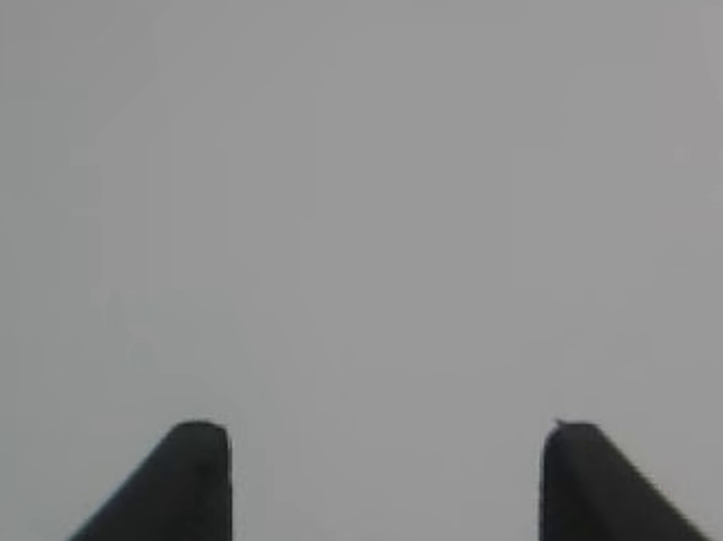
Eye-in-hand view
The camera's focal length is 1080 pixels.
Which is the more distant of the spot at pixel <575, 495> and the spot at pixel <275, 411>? the spot at pixel <275, 411>
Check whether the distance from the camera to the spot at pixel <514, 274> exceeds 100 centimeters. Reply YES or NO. NO
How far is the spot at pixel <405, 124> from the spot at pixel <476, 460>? approximately 17.4 centimeters
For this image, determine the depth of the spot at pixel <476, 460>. approximately 54.6 centimeters
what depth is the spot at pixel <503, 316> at approximately 56.9 centimeters
